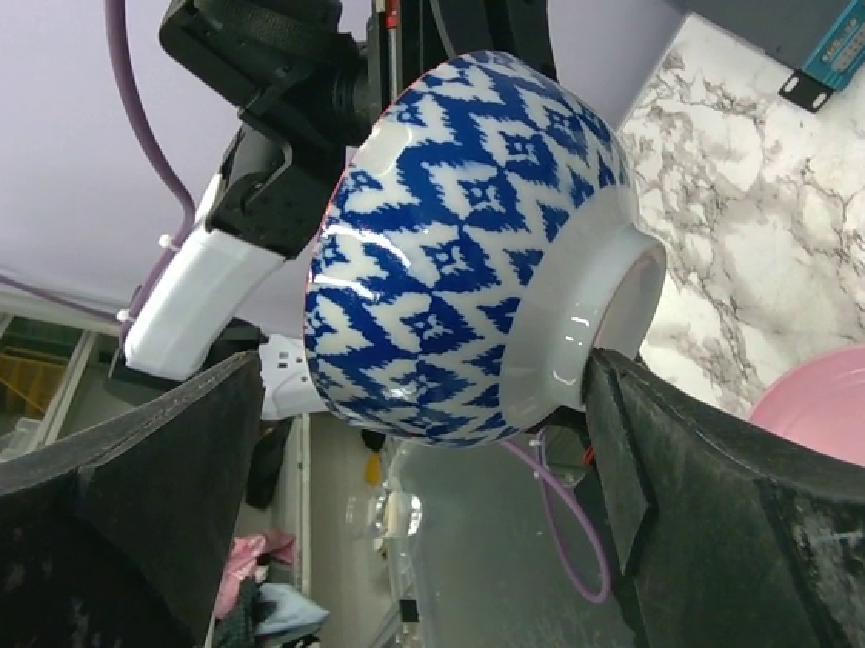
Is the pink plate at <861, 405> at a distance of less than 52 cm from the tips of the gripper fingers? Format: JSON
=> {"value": true}
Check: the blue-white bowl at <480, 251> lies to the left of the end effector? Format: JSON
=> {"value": false}
